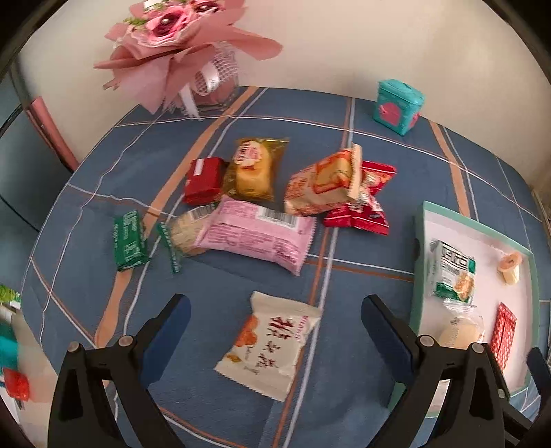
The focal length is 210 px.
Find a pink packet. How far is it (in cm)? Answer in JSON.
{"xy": [258, 234], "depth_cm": 18.3}
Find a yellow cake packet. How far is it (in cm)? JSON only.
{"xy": [253, 169], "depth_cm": 22.1}
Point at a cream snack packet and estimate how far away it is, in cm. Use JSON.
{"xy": [269, 344], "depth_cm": 15.5}
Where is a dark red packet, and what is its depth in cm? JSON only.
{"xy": [203, 179], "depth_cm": 23.8}
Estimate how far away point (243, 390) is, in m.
0.150
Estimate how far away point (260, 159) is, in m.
0.229
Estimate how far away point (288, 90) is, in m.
0.390
